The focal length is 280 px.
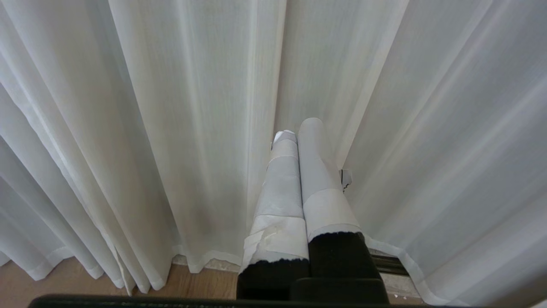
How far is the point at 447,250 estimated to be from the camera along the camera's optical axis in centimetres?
93.6

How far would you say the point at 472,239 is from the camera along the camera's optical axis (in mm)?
855

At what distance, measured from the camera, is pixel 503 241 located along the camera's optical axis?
30.94 inches

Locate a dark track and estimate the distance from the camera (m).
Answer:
(386, 264), 1.136 m

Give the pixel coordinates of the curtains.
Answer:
[192, 128]

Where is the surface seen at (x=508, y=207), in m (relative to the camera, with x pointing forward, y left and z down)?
(0.739, -0.629, 0.139)

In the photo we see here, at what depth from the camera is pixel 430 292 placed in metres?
1.020

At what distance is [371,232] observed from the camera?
3.449ft

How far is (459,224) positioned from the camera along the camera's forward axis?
0.862m

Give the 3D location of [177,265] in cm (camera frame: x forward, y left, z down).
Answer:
(110.4, 39.0, 43.7)

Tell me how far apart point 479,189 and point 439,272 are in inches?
15.36

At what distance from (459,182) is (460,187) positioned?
2.0 centimetres

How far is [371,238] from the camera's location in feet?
3.541

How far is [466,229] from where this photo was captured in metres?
0.851
